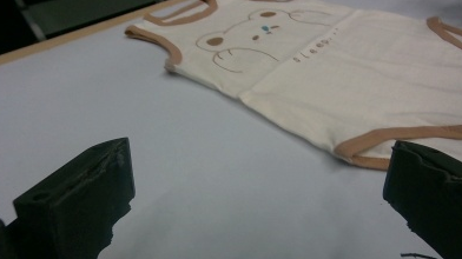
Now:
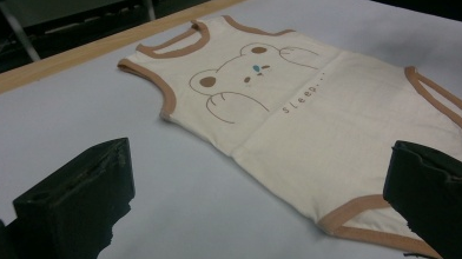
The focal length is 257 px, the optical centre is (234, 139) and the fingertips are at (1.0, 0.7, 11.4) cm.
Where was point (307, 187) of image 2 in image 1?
[321, 121]
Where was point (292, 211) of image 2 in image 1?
[305, 143]
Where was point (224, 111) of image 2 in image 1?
[231, 63]
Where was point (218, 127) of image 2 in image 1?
[224, 76]
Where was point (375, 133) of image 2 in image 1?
[396, 75]
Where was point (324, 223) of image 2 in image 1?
[341, 149]
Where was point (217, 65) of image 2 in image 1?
[224, 28]
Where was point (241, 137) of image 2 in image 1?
[248, 82]
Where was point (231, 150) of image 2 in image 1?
[238, 92]
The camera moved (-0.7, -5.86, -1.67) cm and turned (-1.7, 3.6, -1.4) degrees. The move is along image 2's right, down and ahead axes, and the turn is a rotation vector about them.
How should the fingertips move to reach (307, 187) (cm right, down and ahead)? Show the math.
In image 1: (321, 121)
Lens distortion: small
Corrected for the turn = (321, 121) rotated by (1.7, -3.6, 1.4) degrees = (304, 116)
Shift in y = 116 - 187 = -71 px
Pixels from centre = 116 - 139 = -23 px
Depth = (focal length × move down - pixels from centre × move ahead) / shift = (257 × (-5.86) - (-23) × (-1.67)) / (-71) = (-1506.02 - 38.41) / (-71) = -1544.43 / (-71) = 21.8 cm
Right of the camera = (x - centre x) × depth / focal length = (307 - 234) × 21.8 / 257 = 6.2 cm
Down from the camera = (y - centre y) × depth / focal length = (187 - 139) × 21.8 / 257 = 4.1 cm
From the fingertips = (right, down, depth) - fingertips = (6.2, 4.1, 21.8) - (1.0, 0.7, 11.4) = (5.2, 3.4, 10.4) cm
Would the fingertips close on that exact spot? no
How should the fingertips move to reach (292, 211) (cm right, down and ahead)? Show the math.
In image 1: (305, 143)
Lens distortion: small
Corrected for the turn = (305, 143) rotated by (1.7, -3.6, 1.4) degrees = (288, 137)
Shift in y = 137 - 211 = -74 px
Pixels from centre = 137 - 139 = -2 px
Depth = (focal length × move down - pixels from centre × move ahead) / shift = (257 × (-5.86) - (-2) × (-1.67)) / (-74) = (-1506.02 - 3.34) / (-74) = -1509.36 / (-74) = 20.4 cm
Right of the camera = (x - centre x) × depth / focal length = (292 - 234) × 20.4 / 257 = 4.6 cm
Down from the camera = (y - centre y) × depth / focal length = (211 - 139) × 20.4 / 257 = 5.7 cm
From the fingertips = (right, down, depth) - fingertips = (4.6, 5.7, 20.4) - (1.0, 0.7, 11.4) = (3.6, 5.0, 9.0) cm
Would the fingertips close on that exact spot? no
